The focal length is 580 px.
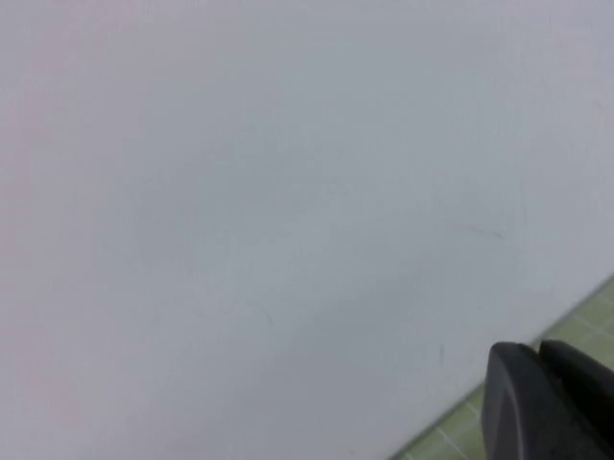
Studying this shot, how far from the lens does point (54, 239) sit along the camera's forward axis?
17.64 inches

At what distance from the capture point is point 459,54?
51.3cm

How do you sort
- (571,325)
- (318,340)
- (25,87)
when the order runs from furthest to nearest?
(571,325)
(318,340)
(25,87)

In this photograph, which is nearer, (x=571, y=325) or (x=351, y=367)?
(x=351, y=367)

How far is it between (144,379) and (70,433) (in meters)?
0.079

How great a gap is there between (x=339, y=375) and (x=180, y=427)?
166 millimetres

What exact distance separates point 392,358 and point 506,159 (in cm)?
23.8

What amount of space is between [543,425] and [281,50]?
41.7cm

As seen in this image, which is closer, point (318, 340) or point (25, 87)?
point (25, 87)

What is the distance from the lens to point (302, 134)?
1.601 ft

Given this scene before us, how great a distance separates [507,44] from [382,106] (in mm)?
133

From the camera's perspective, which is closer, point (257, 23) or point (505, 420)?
point (505, 420)

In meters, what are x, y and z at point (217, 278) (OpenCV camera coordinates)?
(-0.076, 0.036, 0.510)

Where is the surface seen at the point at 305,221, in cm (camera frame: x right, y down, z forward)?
(0.2, -1.4, 52.1)

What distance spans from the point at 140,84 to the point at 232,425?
340 mm

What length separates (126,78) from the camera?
1.389 ft

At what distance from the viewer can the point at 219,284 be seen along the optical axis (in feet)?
1.684

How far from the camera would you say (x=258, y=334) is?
54.9cm

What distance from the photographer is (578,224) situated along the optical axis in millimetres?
649

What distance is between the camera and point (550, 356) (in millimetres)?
103

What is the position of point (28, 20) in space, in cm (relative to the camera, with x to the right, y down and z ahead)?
(-18.4, -14.6, 39.0)

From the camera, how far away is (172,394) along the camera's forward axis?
0.540 m

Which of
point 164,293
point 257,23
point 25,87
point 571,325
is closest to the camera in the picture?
point 25,87
